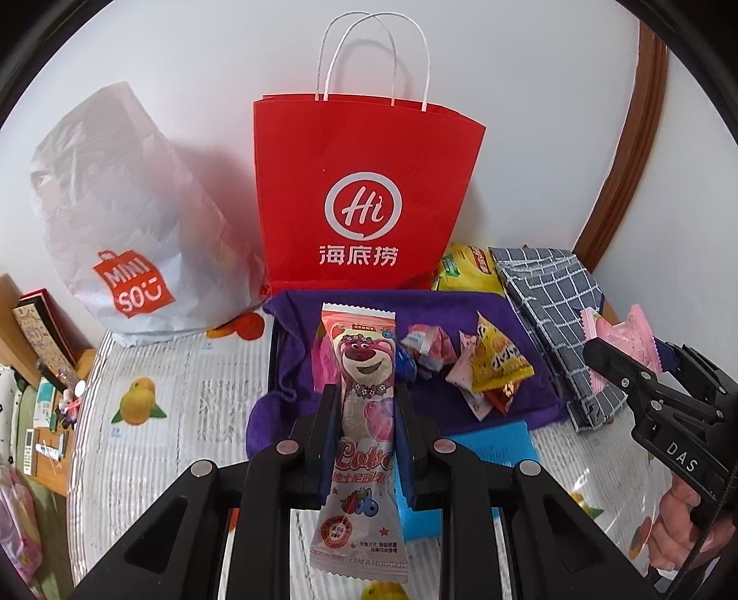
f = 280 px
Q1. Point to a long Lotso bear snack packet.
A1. column 365, row 415

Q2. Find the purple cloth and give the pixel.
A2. column 433, row 314

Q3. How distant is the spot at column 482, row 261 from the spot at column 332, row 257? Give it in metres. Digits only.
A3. 0.267

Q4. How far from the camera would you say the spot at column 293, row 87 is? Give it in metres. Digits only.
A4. 0.250

